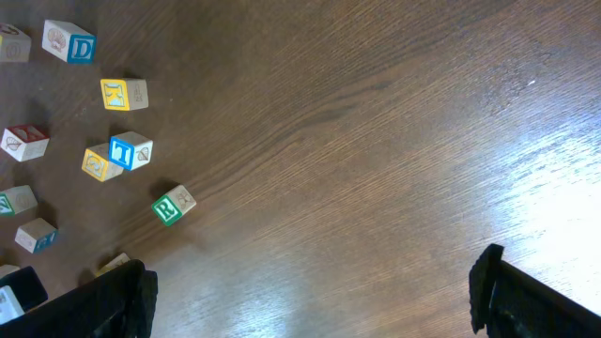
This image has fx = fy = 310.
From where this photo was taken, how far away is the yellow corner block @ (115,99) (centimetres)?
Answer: 31 centimetres
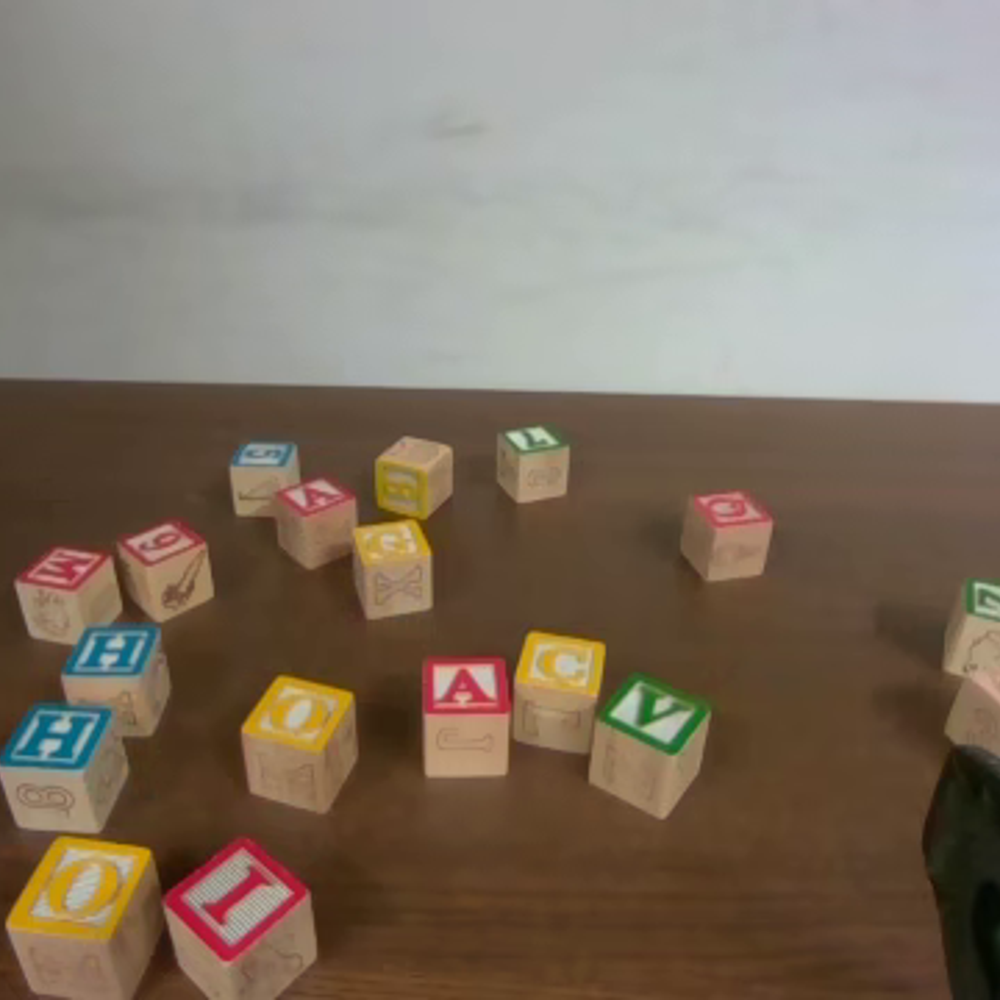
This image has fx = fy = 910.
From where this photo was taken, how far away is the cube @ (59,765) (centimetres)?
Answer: 29 centimetres
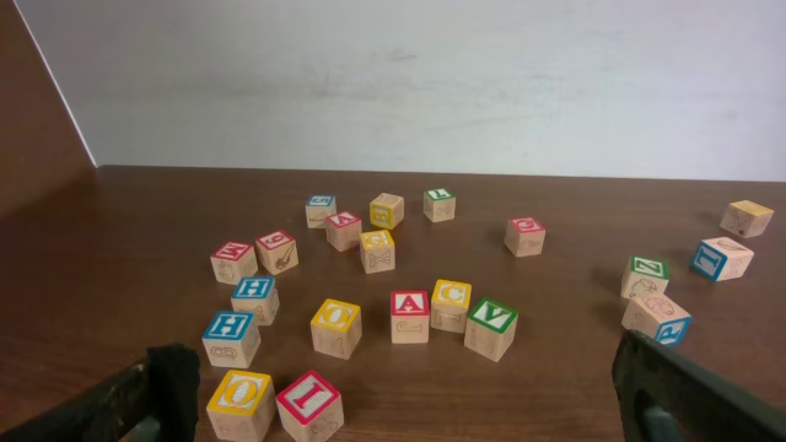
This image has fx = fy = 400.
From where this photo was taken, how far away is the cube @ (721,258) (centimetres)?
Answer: 38 centimetres
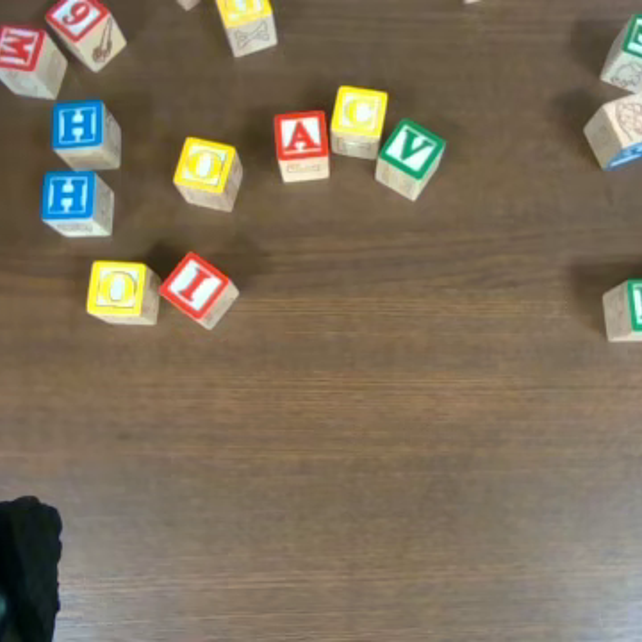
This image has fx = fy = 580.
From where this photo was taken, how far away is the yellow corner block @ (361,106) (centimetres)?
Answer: 35 centimetres
